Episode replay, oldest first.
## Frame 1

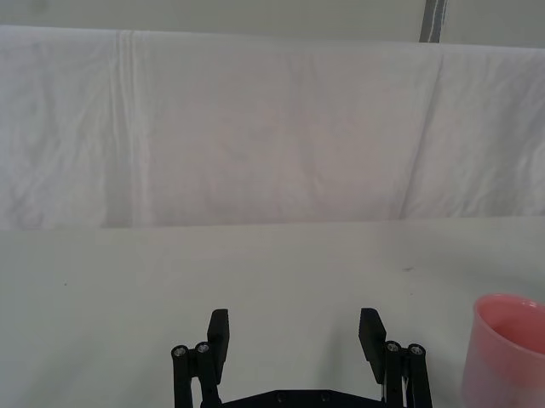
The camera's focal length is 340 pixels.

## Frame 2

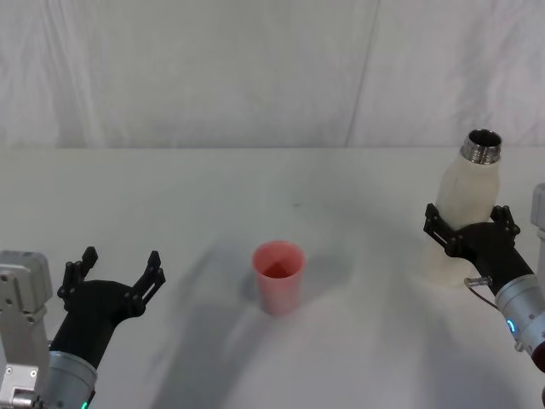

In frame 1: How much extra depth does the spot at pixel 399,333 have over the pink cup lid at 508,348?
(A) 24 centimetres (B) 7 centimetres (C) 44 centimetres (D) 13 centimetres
(D)
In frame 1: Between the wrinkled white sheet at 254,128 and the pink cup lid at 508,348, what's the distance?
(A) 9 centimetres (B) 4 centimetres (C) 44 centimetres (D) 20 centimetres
(C)
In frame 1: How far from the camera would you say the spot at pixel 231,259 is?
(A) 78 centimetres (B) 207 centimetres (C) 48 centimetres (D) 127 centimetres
(C)
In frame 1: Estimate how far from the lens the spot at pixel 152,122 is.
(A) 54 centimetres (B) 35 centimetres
(A)
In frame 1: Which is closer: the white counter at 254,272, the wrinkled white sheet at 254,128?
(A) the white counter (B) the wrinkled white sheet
(A)
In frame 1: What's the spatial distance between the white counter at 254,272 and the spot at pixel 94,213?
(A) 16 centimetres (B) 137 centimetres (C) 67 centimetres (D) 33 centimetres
(D)
